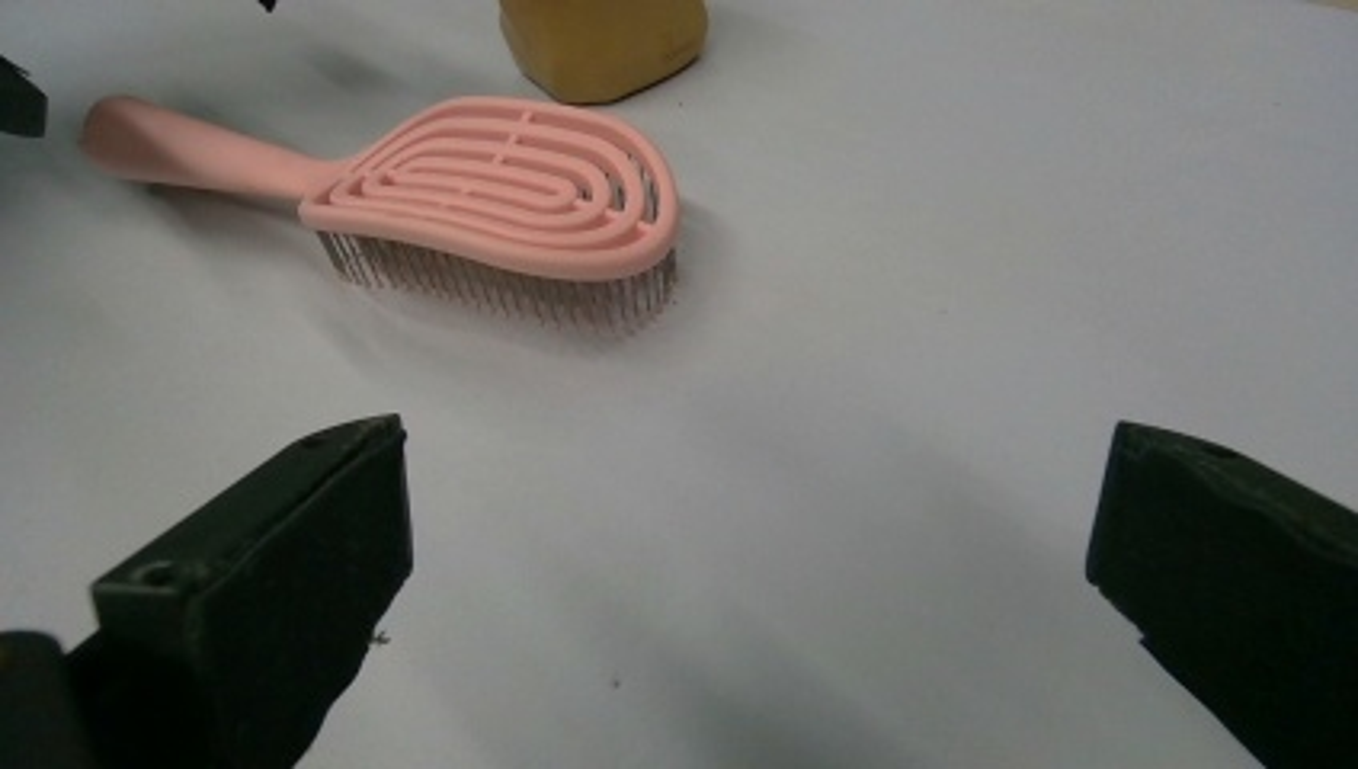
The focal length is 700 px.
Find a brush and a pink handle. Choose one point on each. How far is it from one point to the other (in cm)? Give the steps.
Brush: at (501, 209), depth ≈ 19.1 cm
Pink handle: at (142, 142), depth ≈ 23.9 cm
Gap in the image plane ≈ 14.1 cm
Depth gap = 23.9 − 19.1 = 4.8 cm
Straight-line distance = √(gap in the image plane² + depth gap²) = √(14.1² + 4.8²) = 14.9 cm
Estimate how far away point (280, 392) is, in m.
0.204
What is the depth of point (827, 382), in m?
0.186
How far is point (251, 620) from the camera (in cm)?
6.0
